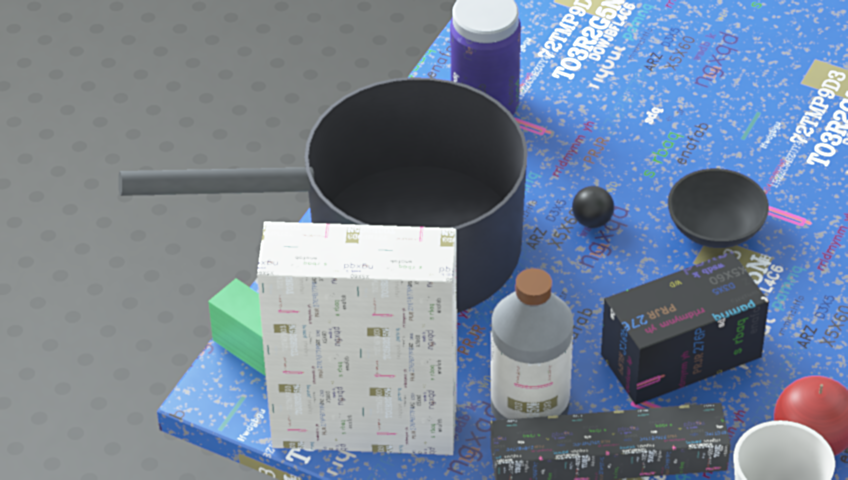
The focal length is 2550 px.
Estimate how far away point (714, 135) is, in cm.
246.7
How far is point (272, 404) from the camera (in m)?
2.17
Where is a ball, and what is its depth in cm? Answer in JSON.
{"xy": [593, 207], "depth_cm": 235.6}
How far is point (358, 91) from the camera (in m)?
2.35
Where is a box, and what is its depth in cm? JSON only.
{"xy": [359, 336], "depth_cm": 209.5}
